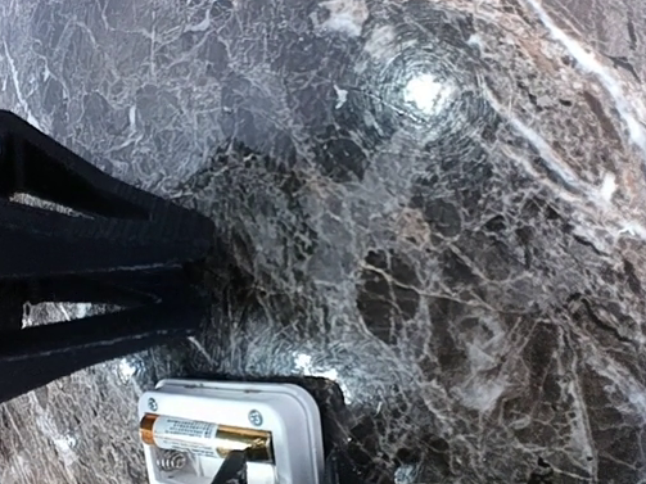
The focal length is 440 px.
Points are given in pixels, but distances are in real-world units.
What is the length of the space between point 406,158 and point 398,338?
3.9 cm

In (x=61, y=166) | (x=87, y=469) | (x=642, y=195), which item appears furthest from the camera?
(x=87, y=469)

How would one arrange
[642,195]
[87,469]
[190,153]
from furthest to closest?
[87,469] → [190,153] → [642,195]

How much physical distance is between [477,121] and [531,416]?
61 millimetres

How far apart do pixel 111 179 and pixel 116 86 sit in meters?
0.069

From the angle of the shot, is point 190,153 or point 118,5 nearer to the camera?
point 190,153

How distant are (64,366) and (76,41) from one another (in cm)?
15.7

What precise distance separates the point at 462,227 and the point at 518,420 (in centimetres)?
4.1

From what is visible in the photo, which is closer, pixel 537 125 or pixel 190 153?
pixel 537 125

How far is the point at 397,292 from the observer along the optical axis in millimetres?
93

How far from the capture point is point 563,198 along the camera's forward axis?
77mm

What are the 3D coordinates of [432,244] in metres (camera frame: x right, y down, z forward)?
(0.023, 0.001, 0.090)

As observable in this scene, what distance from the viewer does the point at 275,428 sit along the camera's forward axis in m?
0.090

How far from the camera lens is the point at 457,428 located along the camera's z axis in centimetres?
8.4

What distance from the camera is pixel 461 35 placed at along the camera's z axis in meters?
0.087

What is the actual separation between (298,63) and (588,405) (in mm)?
104

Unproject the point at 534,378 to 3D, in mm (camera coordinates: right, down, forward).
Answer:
(42, 27, 78)

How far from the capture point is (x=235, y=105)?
0.385ft

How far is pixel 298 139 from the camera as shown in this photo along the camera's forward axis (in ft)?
0.350

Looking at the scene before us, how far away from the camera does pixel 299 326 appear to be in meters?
0.104

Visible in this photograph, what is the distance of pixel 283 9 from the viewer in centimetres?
11.1

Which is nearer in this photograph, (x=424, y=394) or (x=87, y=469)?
(x=424, y=394)

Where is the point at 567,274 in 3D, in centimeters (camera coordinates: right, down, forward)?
(4.7, 0.6, 7.6)
